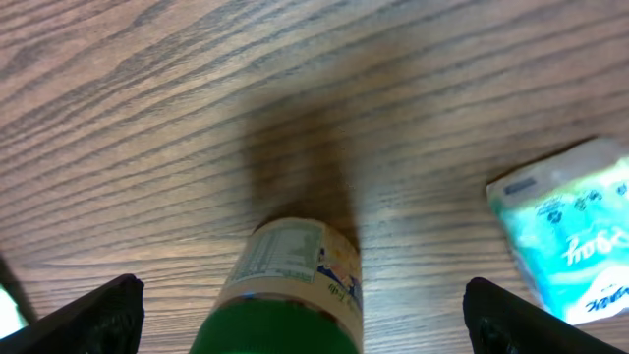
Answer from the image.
> In the gripper's own coordinates, how far up or down is the green-lidded jar from its approach axis? Give it in m.
down: 0.017 meters
> In the gripper's own coordinates, how far up or down is the Pantree snack bag at (560, 201) from its approach axis? Give it in m.
up: 0.009 meters
> Would the green-lidded jar remain out ahead of the end effector after it moves 0.019 meters forward?
no
> Relative to the gripper, how far over to the left or right is the Pantree snack bag at (560, 201)? Give it in m.
right: 0.100 meters
> Along the approach vector, what's the offset from the TCP to the Pantree snack bag at (560, 201)? Give it in m.
0.040 meters
